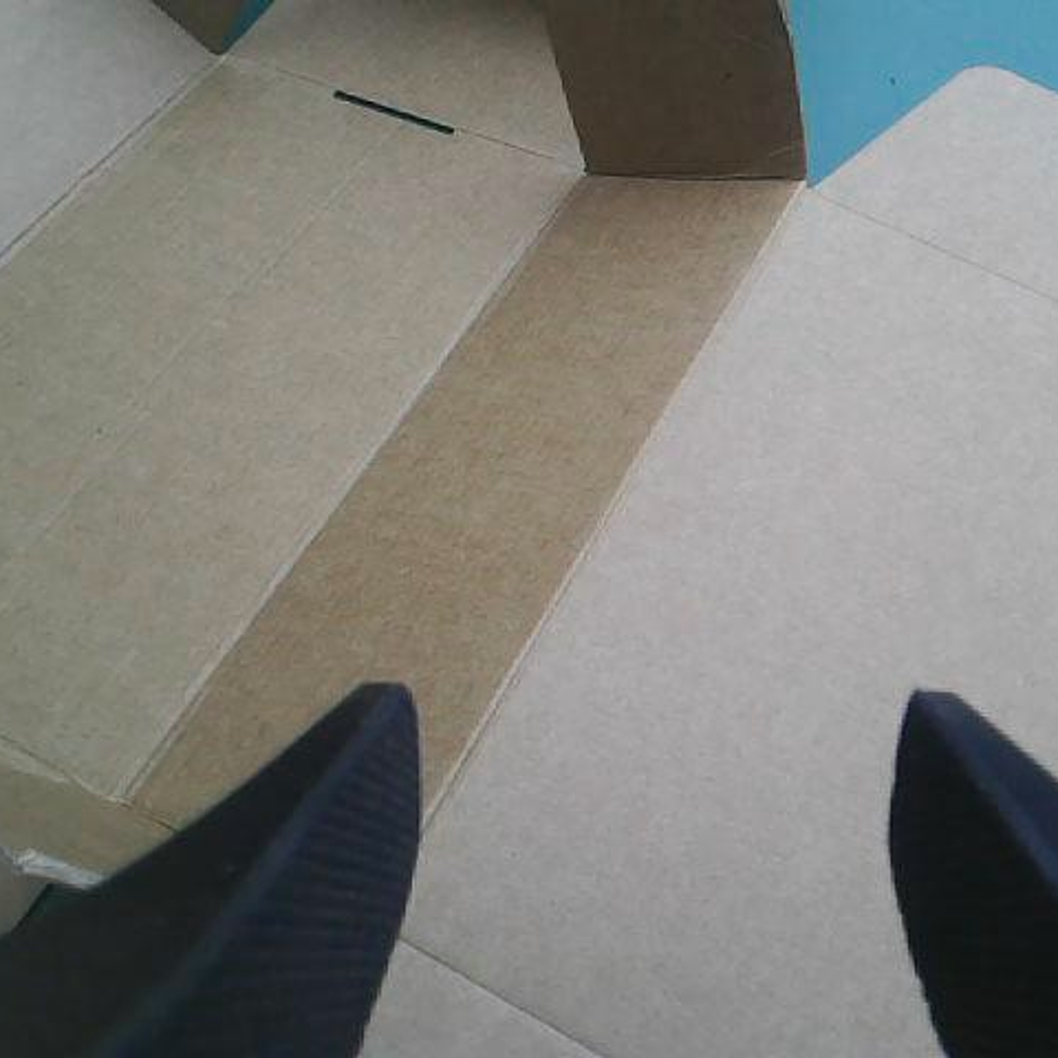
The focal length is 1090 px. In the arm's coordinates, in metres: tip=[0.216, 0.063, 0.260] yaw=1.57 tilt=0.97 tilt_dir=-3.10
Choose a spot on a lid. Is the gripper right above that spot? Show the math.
Lid: at (955, 483)
Spot straight below the gripper: (682, 1018)
Gap right in the picture ~ 0.088 m
Gap up in the picture ~ 0.155 m
Picture right, in the arm's axes = (cos(yaw), sin(yaw)) = (cos(1.57), sin(1.57)) = (0.001, 1.000)
Picture up, in the arm's axes = (-sin(yaw), cos(yaw)) = (-1.000, 0.001)
Move = gap right * picture right + gap up * picture up = 0.088 * (0.001, 1.000) + 0.155 * (-1.000, 0.001) = (-0.155, 0.088) m
New position = tip + move = (0.216, 0.063) + (-0.155, 0.088) = (0.061, 0.151) m
Length of the move = sqrt((-0.155)**2 + 0.088**2) = 0.178 m
Lined up (within 0.02 m)? 0.178 >= 0.02, so no
